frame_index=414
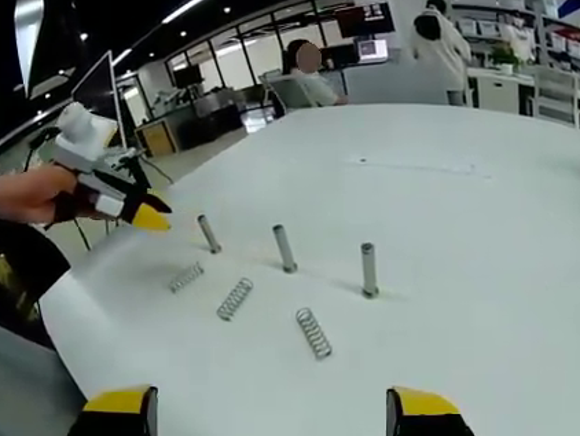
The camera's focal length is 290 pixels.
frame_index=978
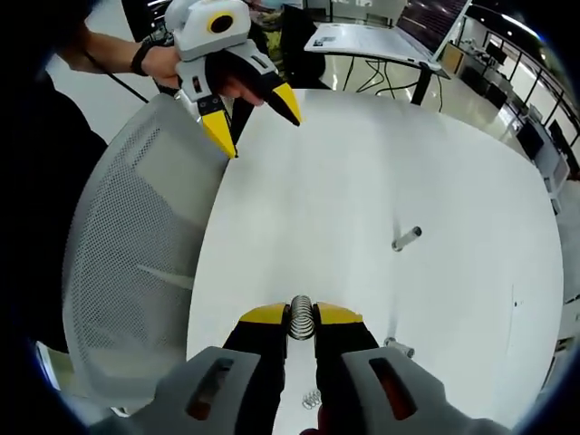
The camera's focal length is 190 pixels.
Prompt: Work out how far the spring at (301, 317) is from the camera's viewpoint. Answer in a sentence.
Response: Along the camera's viewing axis, the spring at (301, 317) is 4.0 inches out.

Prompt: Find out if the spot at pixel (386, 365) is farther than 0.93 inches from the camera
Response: Yep

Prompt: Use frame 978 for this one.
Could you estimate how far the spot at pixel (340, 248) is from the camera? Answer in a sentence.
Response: The spot at pixel (340, 248) lies at roughly 9.3 inches from the camera.

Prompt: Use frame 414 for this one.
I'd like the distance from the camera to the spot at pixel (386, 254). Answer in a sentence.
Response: The z-distance from the camera to the spot at pixel (386, 254) is 12.6 inches.

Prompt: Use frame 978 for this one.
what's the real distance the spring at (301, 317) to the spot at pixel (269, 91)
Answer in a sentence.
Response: distance from the spring at (301, 317) to the spot at pixel (269, 91) is roughly 8.0 inches

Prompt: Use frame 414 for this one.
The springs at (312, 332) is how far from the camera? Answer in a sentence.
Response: The estimated depth of the springs at (312, 332) from the camera is 9.7 inches.

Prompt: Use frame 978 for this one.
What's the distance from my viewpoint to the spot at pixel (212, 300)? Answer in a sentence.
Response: The spot at pixel (212, 300) has a depth from the camera of 8.6 inches.

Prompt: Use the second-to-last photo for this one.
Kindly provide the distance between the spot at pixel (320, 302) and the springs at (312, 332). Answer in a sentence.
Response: The distance separating the spot at pixel (320, 302) and the springs at (312, 332) is roughly 1.5 inches.

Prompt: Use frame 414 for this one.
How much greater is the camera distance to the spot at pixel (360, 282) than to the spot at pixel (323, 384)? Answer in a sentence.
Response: The camera's distance to the spot at pixel (360, 282) is greater than its distance to the spot at pixel (323, 384) by 3.5 inches.

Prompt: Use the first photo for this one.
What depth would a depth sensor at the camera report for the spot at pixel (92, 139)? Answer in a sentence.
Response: Measured from the camera, the spot at pixel (92, 139) is 10.8 inches away.

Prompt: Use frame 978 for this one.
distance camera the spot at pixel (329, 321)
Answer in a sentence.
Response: The spot at pixel (329, 321) appears at a camera distance of 3.4 inches.

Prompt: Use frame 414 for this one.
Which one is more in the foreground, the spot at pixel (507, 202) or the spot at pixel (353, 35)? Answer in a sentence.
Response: From the camera's viewpoint, the closer of the spot at pixel (507, 202) and the spot at pixel (353, 35) is the spot at pixel (507, 202).

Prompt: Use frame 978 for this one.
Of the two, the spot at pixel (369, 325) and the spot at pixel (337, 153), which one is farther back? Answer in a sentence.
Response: Of the spot at pixel (369, 325) and the spot at pixel (337, 153), the camera is farther from the spot at pixel (337, 153).

